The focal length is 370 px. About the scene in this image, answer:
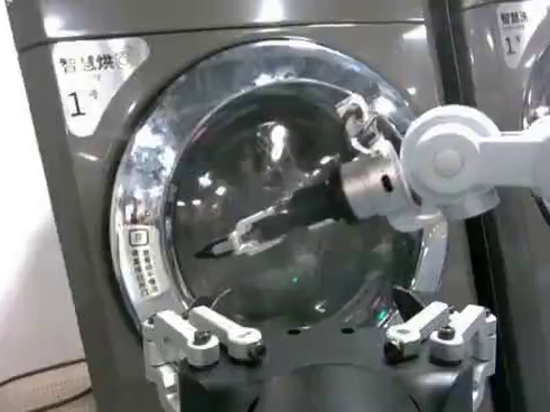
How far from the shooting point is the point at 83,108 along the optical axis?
50.0cm

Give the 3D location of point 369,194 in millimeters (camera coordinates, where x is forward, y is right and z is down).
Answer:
(368, 95, -12)

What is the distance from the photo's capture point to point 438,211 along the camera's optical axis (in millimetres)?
360

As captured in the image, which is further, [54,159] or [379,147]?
[54,159]

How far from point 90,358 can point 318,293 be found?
1.138 feet

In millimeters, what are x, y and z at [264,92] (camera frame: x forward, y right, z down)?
(558, -14, -171)

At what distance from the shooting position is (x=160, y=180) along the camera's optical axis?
0.521 m

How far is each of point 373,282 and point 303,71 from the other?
1.203 feet

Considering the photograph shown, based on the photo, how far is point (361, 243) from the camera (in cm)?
63.0

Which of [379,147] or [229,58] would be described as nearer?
[379,147]

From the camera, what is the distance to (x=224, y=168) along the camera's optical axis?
564 mm

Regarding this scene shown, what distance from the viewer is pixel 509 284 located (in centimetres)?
68.9

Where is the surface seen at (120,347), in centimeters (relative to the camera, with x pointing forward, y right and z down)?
(51.1, -20.9, 19.2)

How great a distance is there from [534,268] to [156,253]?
694mm

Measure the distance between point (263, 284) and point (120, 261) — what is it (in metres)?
0.213

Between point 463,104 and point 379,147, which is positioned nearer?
point 379,147

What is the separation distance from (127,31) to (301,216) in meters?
0.354

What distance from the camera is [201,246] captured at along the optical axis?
0.559m

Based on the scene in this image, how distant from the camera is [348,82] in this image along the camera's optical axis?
1.916 ft

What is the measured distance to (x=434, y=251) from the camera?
61.8cm

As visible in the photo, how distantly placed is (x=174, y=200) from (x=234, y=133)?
133 mm
